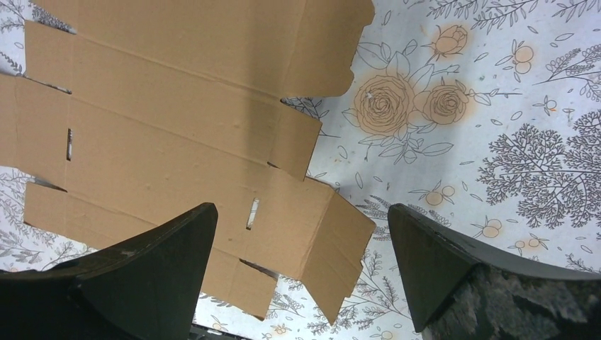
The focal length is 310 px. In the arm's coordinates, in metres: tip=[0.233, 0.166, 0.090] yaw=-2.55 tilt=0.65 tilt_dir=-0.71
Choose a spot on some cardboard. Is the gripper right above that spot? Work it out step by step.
Cardboard: pixel (178, 70)
Going straight down, the gripper lands at: (326, 168)
Error right in the picture ~ -0.113 m
Error up in the picture ~ 0.074 m
Picture right, in the arm's axes = (cos(yaw), sin(yaw)) = (cos(-2.55), sin(-2.55)) = (-0.830, -0.558)
Picture up, in the arm's axes = (-sin(yaw), cos(yaw)) = (0.558, -0.830)
Move = error right * picture right + error up * picture up = -0.113 * (-0.830, -0.558) + 0.074 * (0.558, -0.830) = (0.135, 0.002) m
Goal = tip + move = (0.233, 0.166) + (0.135, 0.002) = (0.368, 0.168) m
Distance to move = sqrt(0.135**2 + 0.002**2) = 0.135 m
Lined up (within 0.02 m)? 0.135 >= 0.02, so no
